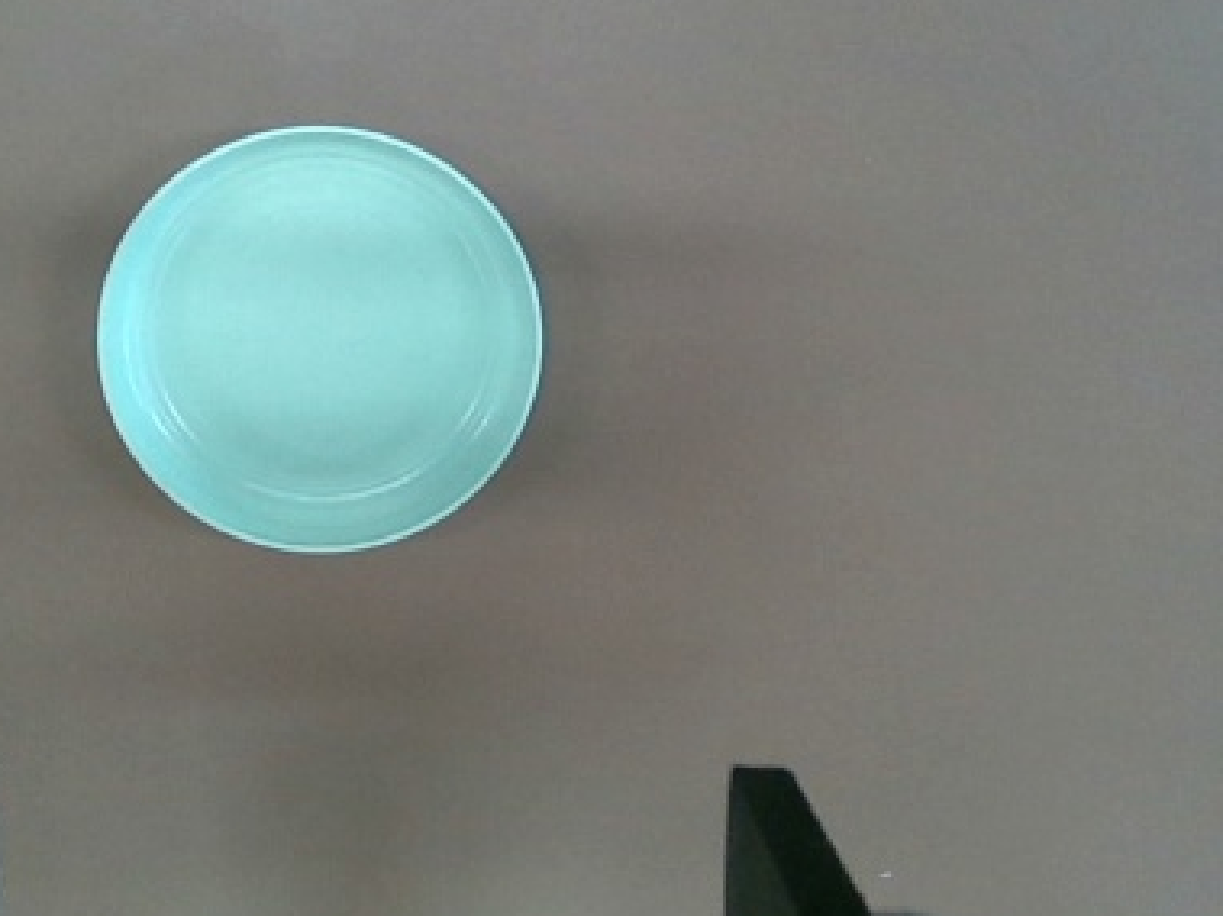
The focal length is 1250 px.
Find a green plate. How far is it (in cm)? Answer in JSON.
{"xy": [324, 343], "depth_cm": 58.2}
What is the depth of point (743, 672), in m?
0.644
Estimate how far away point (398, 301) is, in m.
0.579
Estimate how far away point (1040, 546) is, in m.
0.640
